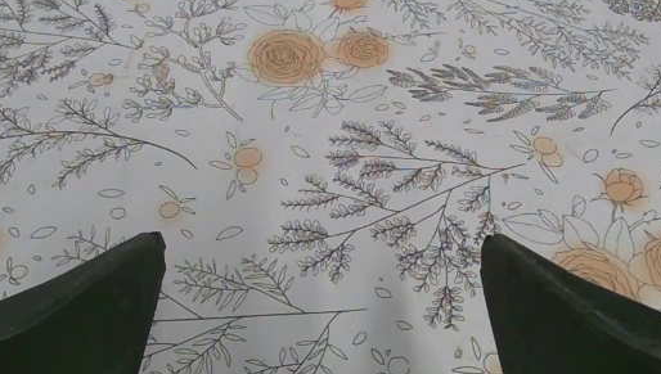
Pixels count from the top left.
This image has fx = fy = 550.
Of pixel 353,62 and pixel 386,273, which lies nearer to the camera? -> pixel 386,273
What depth would a depth sensor at the camera report for pixel 470,275? -> 227 millimeters
Could you tell me how far apart pixel 273,178 and pixel 621,345 really are? -> 186 millimeters
How far is pixel 621,345 from me, looking through this camera? -> 80 millimeters
So how far away from us is pixel 135,130 in this picture? -> 265 millimeters
what depth is pixel 273,178 at -> 251 millimeters
How far does pixel 437,279 lie from the point of view of this shot? -> 226 millimeters
How far would I have to move to get from pixel 135,130 to pixel 386,273 in a straight line? -> 137 millimeters
